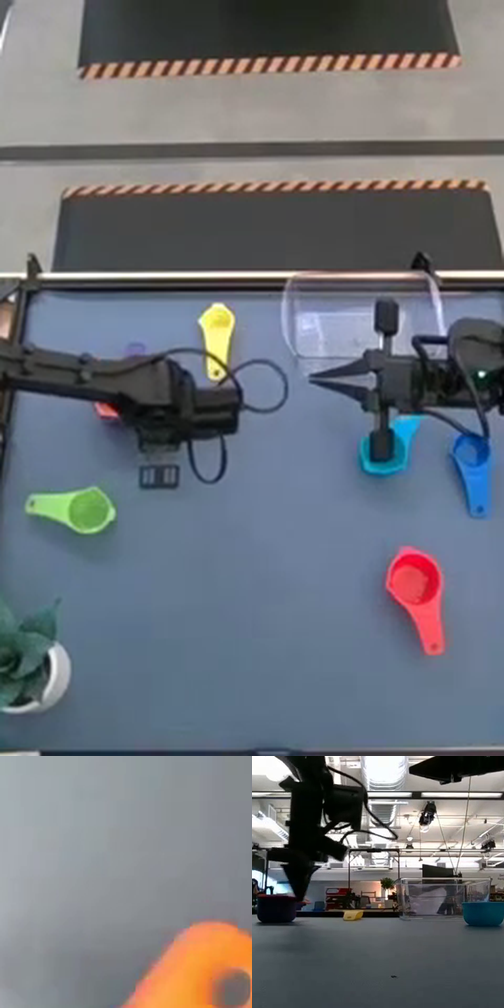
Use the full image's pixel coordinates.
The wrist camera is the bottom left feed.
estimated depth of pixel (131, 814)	15.3 cm.
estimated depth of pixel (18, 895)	18.1 cm.
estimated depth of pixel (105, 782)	15.3 cm.
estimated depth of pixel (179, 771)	14.2 cm.
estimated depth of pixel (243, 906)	14.6 cm.
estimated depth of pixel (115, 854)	15.9 cm.
